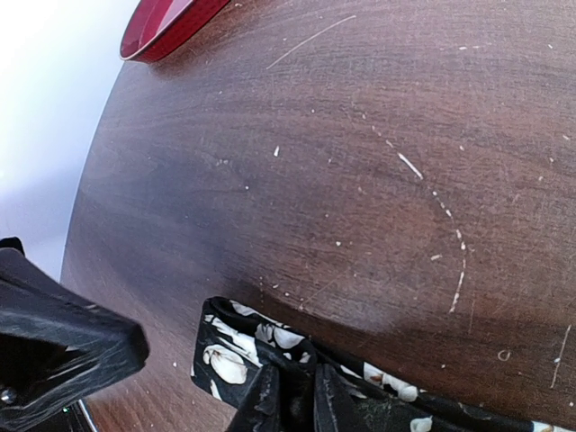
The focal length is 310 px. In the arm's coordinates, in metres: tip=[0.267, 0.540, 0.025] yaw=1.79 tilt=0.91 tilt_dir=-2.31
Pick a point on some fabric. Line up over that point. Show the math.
Fabric: pixel (286, 382)
Where the gripper would land: (296, 378)
Error right in the picture ≈ 0.003 m
Error up in the picture ≈ 0.001 m
Picture right, in the arm's axes = (cos(yaw), sin(yaw)) = (cos(1.79), sin(1.79)) = (-0.217, 0.976)
Picture up, in the arm's axes = (-sin(yaw), cos(yaw)) = (-0.976, -0.217)
Move = error right * picture right + error up * picture up = 0.003 * (-0.217, 0.976) + 0.001 * (-0.976, -0.217) = (-0.002, 0.003) m
Target = tip + move = (0.267, 0.540) + (-0.002, 0.003) = (0.265, 0.543) m
Length of the move = sqrt((-0.002)^2 + 0.003^2) = 0.004 m
Lined up before the move (within 0.02 m)? 0.004 < 0.02, so yes
